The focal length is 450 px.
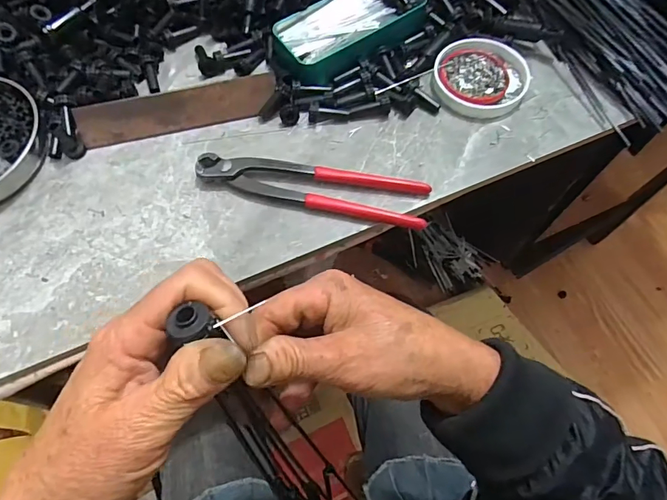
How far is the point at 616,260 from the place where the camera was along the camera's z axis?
53.47 inches

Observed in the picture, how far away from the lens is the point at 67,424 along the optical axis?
0.177 metres

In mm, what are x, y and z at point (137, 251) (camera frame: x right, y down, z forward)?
(-162, 2, 371)

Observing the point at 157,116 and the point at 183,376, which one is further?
the point at 157,116

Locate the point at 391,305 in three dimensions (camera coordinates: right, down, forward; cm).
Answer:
(3.1, 3.0, 24.0)

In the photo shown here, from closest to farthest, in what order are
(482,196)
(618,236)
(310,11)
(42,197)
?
(42,197) < (310,11) < (482,196) < (618,236)

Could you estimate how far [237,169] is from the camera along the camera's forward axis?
387mm

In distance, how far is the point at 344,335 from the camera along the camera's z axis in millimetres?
231

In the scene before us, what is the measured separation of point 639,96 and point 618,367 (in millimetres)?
959

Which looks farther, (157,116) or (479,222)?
(479,222)

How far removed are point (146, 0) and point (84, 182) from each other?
0.719 feet

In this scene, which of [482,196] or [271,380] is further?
[482,196]

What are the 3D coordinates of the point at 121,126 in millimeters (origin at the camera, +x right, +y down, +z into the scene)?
(-196, -114, 413)

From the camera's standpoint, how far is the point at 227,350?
0.171m

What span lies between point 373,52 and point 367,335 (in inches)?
13.00

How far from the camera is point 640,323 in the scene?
1.200 m

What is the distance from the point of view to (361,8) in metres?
0.460

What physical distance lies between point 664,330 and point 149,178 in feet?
4.397

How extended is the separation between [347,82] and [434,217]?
82.1 centimetres

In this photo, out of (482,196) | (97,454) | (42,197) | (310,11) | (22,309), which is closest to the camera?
(97,454)

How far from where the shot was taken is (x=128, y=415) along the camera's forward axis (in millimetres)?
177

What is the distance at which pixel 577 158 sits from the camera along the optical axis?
0.769m

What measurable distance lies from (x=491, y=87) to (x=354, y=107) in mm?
133
